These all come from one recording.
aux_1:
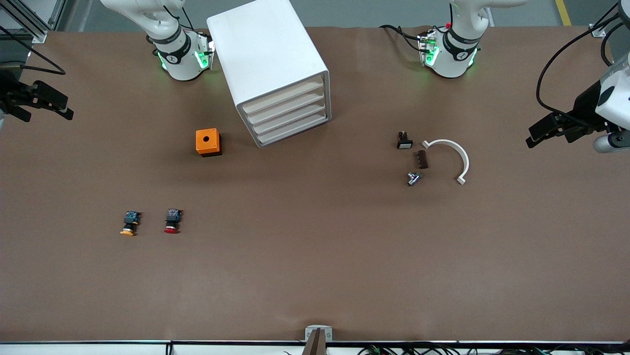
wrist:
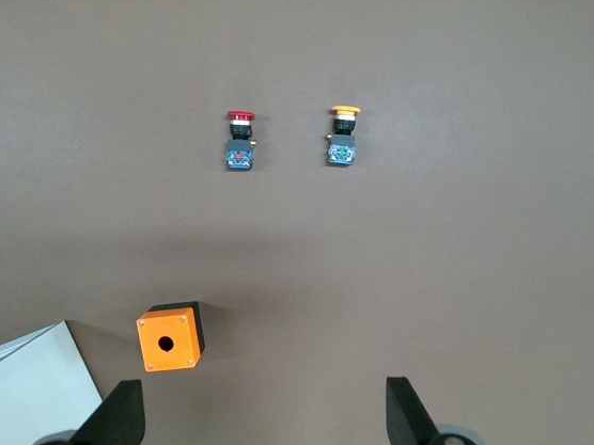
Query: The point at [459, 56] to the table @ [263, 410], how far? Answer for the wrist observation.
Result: 59.5 cm
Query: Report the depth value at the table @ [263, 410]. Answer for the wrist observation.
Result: 63.9 cm
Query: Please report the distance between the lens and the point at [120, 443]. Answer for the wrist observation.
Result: 12.7 cm
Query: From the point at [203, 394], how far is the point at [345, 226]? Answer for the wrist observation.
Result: 34.3 cm
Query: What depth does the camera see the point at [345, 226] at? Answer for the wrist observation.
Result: 60.1 cm
